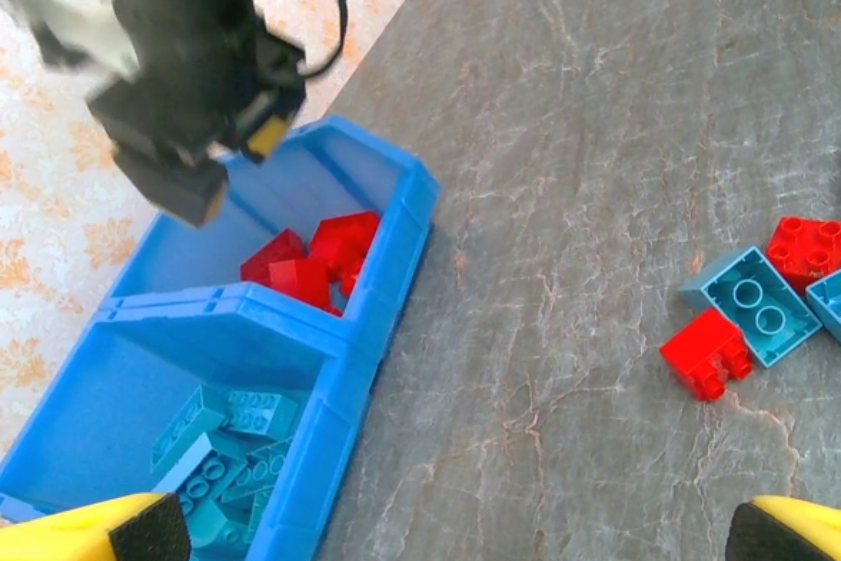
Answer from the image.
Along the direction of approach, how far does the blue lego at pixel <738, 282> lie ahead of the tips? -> 174 mm
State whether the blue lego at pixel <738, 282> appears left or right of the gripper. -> right
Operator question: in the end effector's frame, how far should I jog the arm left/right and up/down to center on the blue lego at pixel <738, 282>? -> right: 130 mm; down: 29 mm
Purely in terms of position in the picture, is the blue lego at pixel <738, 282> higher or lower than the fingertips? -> higher
